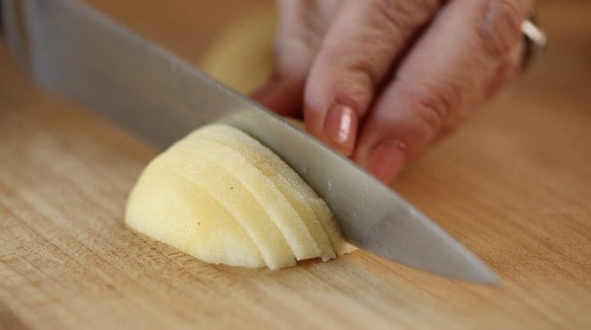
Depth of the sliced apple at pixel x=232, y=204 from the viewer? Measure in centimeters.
I'd estimate 32.9 centimeters.
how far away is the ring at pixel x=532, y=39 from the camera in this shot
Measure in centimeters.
I'd say 41.7 centimeters.
